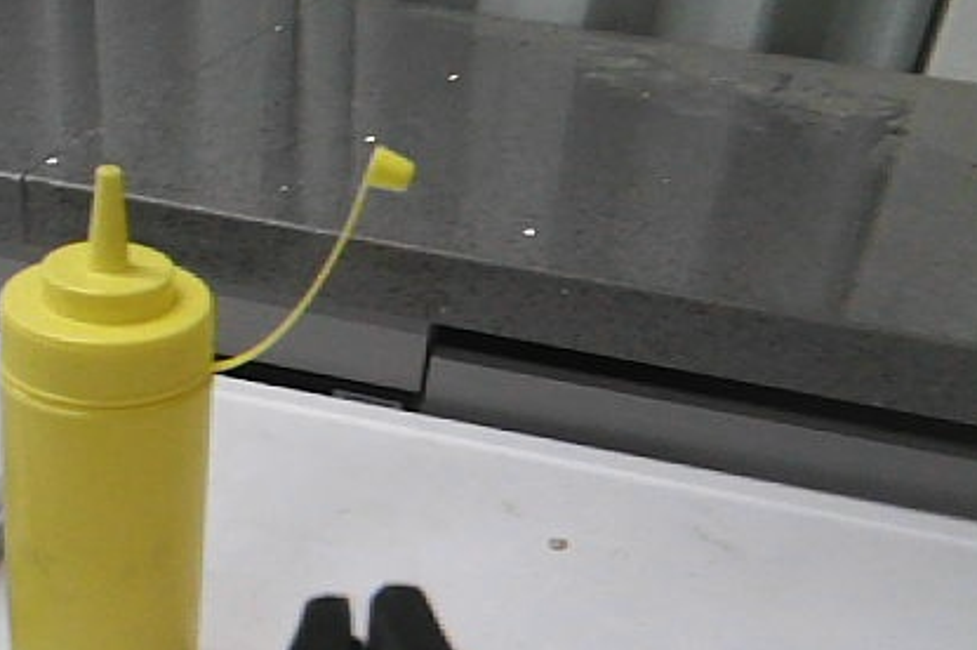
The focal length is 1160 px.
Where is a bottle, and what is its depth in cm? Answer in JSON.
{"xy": [104, 326], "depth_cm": 32.2}
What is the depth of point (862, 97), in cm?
95.5
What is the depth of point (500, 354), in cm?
62.0
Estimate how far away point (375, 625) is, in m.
0.104
